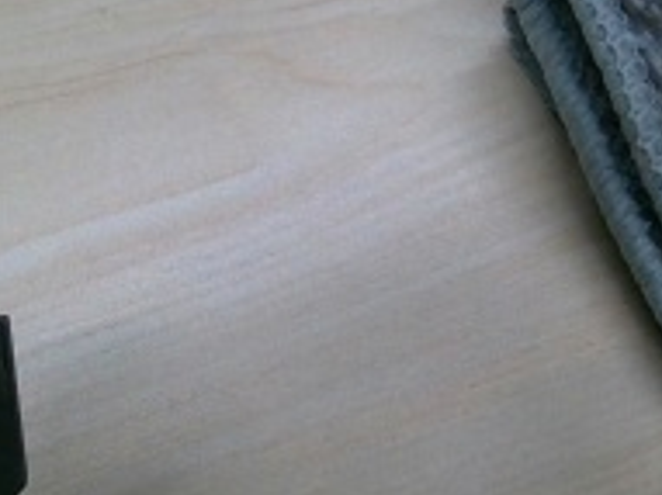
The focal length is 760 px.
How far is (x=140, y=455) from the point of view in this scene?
0.11 metres

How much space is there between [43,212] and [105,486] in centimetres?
5.0

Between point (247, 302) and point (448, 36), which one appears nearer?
point (247, 302)

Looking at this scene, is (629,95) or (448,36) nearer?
(629,95)

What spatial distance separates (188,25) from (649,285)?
0.10 meters

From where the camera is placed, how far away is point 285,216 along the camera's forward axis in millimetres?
131

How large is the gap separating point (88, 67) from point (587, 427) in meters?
0.11

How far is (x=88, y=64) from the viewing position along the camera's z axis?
146mm

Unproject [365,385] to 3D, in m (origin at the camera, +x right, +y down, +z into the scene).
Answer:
(0.005, 0.022, 0.118)

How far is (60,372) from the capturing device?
0.392ft

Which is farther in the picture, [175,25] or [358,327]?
[175,25]

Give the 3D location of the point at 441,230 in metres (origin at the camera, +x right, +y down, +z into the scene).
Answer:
(0.019, -0.003, 0.130)

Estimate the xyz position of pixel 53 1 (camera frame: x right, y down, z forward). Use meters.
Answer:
(-0.055, -0.049, 0.152)

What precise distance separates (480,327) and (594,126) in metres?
0.04

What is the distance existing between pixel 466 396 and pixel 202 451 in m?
0.04

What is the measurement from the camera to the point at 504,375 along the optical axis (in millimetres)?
119

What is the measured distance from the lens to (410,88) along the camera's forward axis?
142 mm

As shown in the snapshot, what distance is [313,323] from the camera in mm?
123

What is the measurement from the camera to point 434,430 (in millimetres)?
115

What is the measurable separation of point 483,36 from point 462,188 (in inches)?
1.31

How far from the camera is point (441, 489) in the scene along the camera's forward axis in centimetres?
11.1
